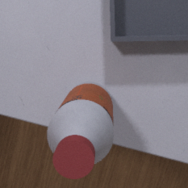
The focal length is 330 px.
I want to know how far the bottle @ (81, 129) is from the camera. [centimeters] Roughly 26.0cm from the viewpoint.
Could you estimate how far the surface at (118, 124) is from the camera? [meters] Approximately 0.421m.
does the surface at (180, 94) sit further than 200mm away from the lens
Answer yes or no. yes
